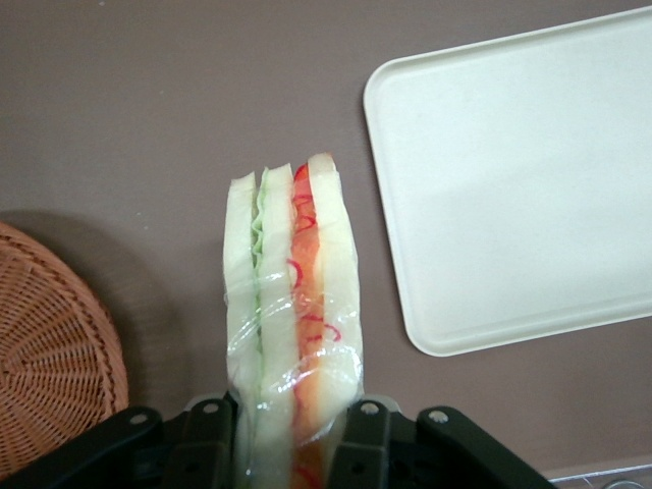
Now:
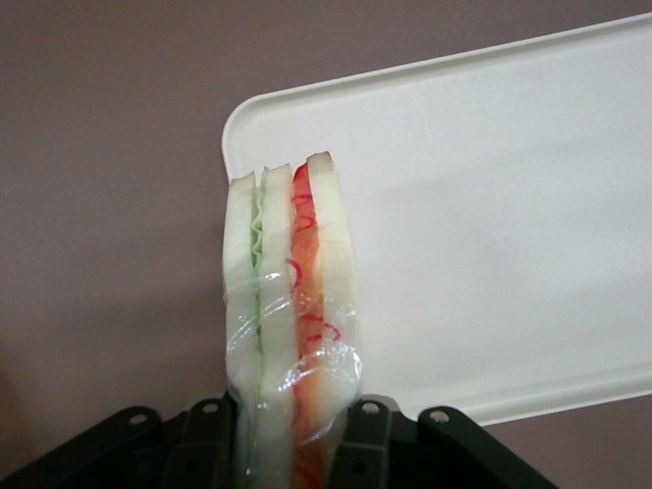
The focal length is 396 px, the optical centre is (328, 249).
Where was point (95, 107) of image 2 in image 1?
[252, 68]
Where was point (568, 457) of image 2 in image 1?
[634, 362]
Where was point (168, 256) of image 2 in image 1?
hidden
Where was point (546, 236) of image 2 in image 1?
[621, 178]
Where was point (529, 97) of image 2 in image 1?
[612, 61]
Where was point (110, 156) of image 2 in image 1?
[263, 109]
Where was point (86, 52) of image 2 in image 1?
[246, 22]
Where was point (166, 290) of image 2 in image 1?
hidden
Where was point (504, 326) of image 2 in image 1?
[585, 252]
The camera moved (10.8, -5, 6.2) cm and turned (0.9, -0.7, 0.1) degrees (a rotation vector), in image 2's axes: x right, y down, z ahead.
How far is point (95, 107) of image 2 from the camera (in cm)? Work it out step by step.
Match in image 1: (252, 68)
Lens distortion: small
Without the rotation = (252, 68) rotated by (-0.9, 0.7, -0.1) degrees = (257, 76)
Disparity in x = 257 - 95 = 162 px
Pixels from centre = 257 - 328 = -71 px
Depth = (focal length * move right - pixels from centre * move ahead) / disparity = (396 * 10.8 - (-71) * 6.2) / 162 = (4276.8 - (-440.2)) / 162 = 4717 / 162 = 29.1 cm
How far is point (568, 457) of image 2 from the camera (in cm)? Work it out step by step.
Match in image 1: (634, 362)
Lens distortion: small
Without the rotation = (634, 362) rotated by (-0.9, 0.7, -0.1) degrees = (643, 369)
Disparity in y = 369 - 457 = -88 px
Pixels from centre = 369 - 249 = 120 px
Depth = (focal length * move down - pixels from centre * move ahead) / disparity = (396 * (-5) - 120 * 6.2) / (-88) = (-1980 - 744) / (-88) = -2724 / (-88) = 31.0 cm
